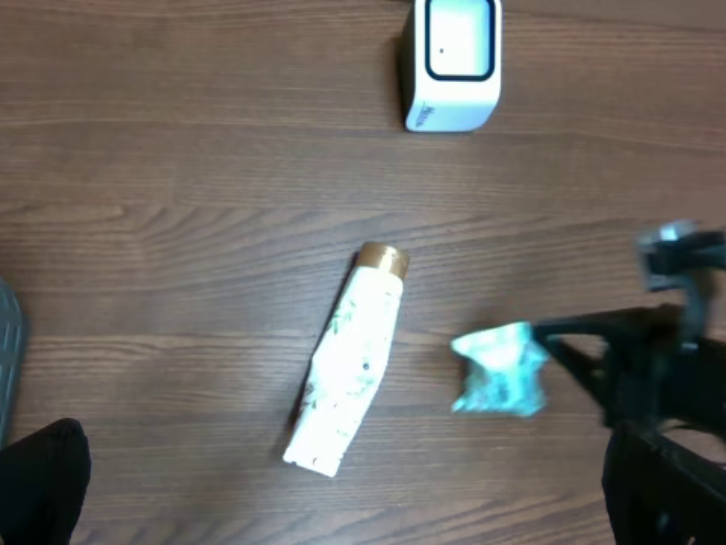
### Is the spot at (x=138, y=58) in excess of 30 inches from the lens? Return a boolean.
false

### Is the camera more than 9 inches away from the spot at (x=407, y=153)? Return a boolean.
true

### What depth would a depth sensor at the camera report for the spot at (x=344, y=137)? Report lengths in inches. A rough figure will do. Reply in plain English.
Somewhere near 20 inches.

